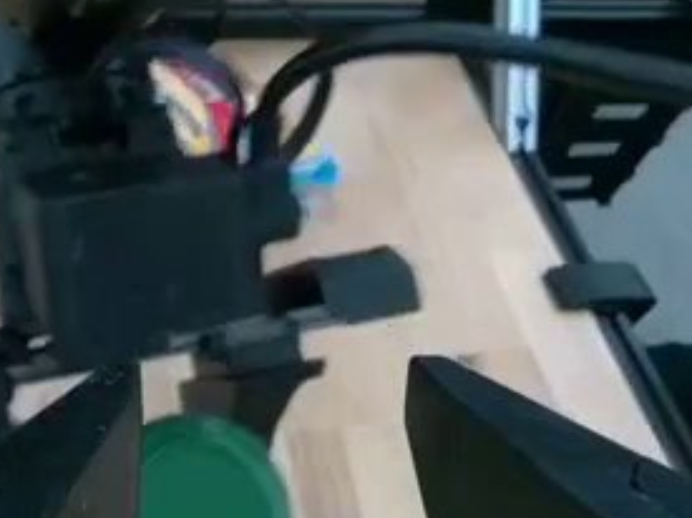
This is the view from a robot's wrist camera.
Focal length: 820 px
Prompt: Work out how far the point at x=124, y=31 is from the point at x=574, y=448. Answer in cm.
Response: 14.2 centimeters

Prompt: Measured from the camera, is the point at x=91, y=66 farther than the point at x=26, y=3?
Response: Yep

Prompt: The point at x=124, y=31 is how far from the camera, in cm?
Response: 18.1 centimeters

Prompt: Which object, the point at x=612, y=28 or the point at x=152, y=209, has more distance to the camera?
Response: The point at x=612, y=28

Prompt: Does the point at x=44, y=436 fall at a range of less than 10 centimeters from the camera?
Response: Yep

